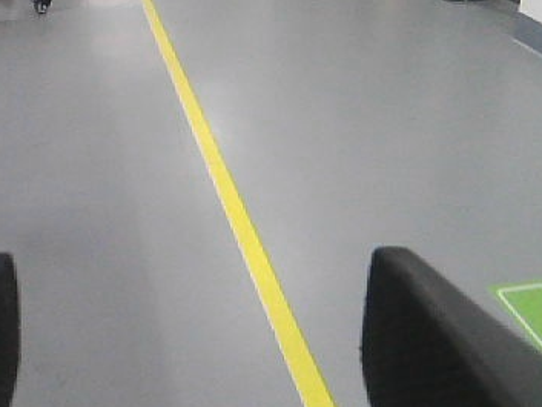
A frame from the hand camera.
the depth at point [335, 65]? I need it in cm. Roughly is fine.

293

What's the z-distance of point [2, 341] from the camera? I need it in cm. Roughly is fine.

11

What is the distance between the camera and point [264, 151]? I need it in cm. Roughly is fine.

230

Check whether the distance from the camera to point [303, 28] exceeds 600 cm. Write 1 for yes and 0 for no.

0

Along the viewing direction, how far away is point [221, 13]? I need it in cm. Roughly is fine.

345

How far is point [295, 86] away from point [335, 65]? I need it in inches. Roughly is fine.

11

